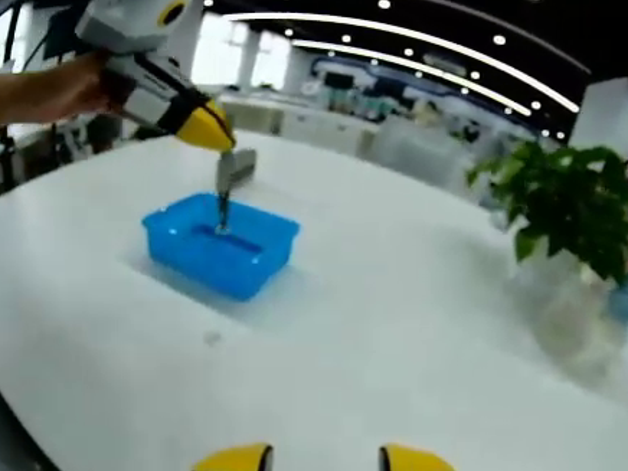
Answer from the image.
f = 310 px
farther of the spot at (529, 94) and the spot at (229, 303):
spot at (529, 94)
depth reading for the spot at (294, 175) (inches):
29.7
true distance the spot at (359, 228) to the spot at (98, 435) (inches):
19.3
